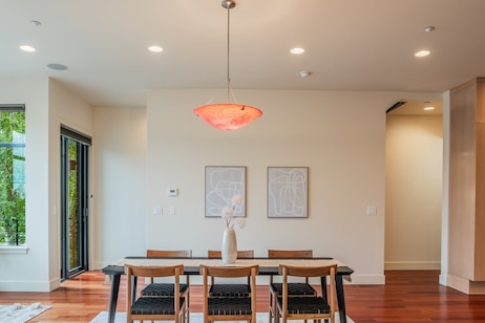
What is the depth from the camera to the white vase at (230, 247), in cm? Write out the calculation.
Edge pixels: (228, 227), (229, 263)
Actual size across the line of sight ≈ 30.7 cm
Size in the image = √((229 - 228)² + (263 - 227)²) = 36 px
Focal length ≈ 350 px
Depth = focal length × actual size / size in the image = 350 × 30.7 / 36 = 298.5 cm
